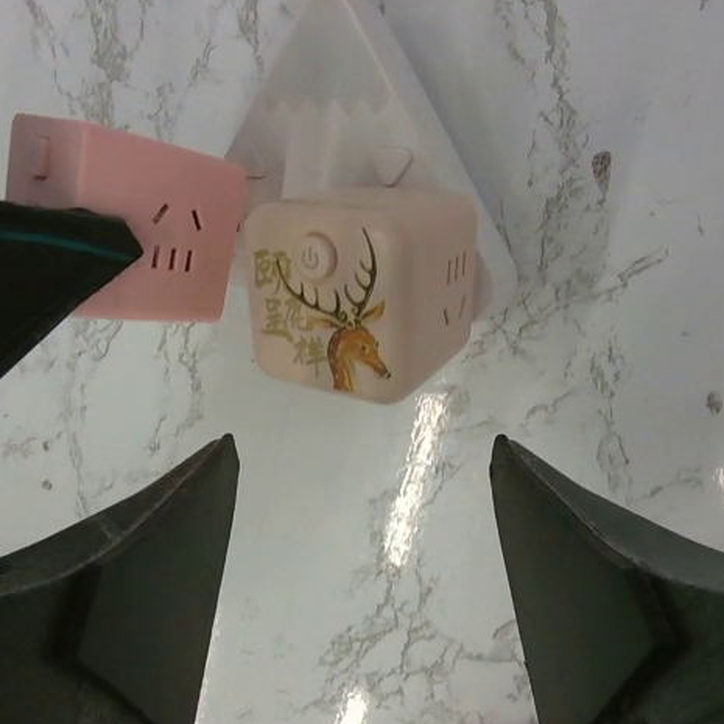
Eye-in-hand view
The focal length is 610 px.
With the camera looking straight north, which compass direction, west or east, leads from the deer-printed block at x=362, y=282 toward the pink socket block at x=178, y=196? west
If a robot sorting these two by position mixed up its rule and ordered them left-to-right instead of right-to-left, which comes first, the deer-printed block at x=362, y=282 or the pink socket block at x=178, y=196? the pink socket block
